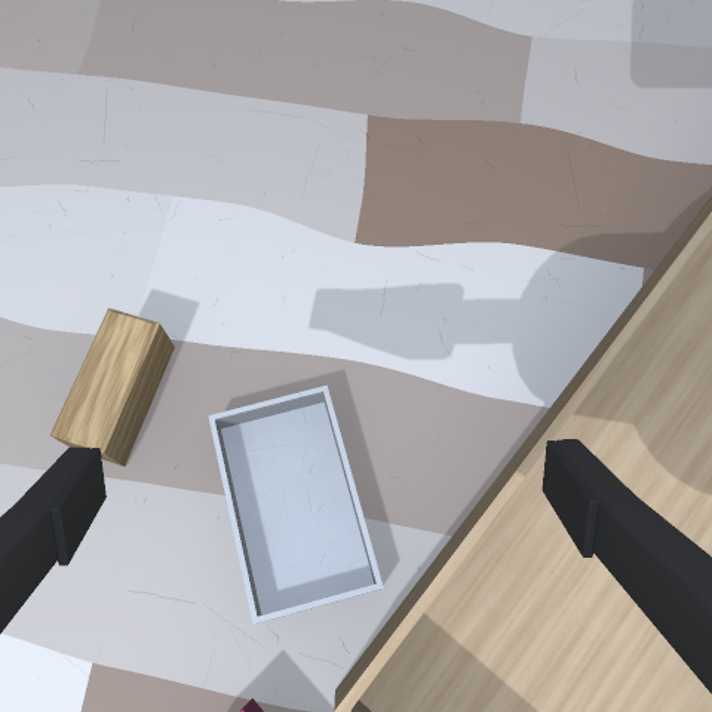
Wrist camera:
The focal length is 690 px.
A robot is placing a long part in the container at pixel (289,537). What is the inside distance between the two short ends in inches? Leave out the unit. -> 2.6
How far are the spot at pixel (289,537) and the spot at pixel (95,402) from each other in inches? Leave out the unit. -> 3.1
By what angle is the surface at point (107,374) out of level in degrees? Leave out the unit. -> 0
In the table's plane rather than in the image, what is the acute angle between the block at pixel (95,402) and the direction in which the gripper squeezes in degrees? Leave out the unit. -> 71
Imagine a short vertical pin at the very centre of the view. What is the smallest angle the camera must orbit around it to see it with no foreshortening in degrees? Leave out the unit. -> 70
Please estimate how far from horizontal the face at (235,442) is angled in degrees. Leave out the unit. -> 0
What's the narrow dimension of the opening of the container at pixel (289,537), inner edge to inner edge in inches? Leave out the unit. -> 1.5
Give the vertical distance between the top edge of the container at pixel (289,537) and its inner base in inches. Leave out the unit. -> 0.5
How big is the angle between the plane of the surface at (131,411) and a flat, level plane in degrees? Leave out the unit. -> 90
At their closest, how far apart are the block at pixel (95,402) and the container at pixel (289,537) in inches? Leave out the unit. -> 1.0
